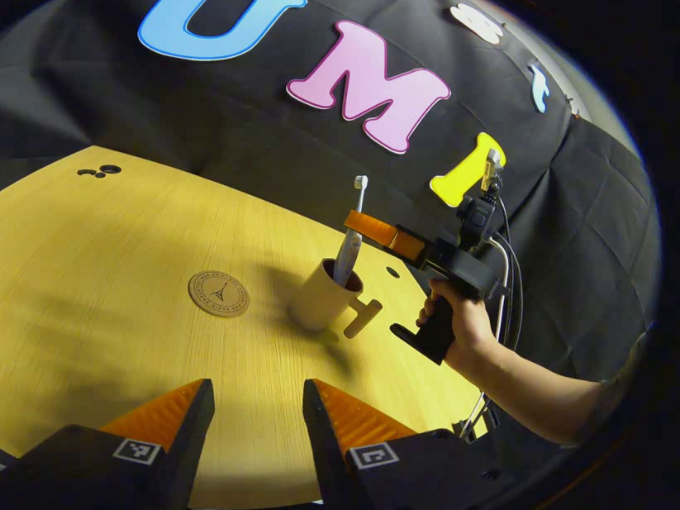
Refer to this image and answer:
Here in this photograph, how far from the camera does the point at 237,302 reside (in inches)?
13.44

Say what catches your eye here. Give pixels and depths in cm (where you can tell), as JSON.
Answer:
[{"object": "toothbrush", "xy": [349, 236]}, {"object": "coaster", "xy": [218, 293], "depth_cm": 33.0}, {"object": "cup", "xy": [321, 297], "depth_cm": 36.9}]

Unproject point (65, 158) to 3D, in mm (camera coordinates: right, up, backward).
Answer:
(-586, 276, -312)

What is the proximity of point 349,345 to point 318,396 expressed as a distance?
0.314 meters

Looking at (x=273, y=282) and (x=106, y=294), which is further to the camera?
(x=273, y=282)

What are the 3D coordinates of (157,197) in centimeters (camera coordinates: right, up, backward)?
(-35.2, 13.9, -42.2)

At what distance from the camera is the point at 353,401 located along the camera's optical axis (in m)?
0.116

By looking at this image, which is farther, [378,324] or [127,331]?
[378,324]

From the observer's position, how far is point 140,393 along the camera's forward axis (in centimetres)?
15.8

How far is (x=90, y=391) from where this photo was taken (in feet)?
0.397

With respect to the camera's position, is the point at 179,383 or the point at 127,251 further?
the point at 127,251

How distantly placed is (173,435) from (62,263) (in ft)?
0.996

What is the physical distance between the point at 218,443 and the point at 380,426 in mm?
187

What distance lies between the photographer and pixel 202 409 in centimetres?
9.3

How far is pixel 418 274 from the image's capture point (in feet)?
3.345

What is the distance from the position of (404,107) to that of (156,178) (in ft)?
2.076

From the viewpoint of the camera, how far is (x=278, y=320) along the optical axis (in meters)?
0.368

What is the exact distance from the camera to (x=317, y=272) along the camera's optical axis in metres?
0.367
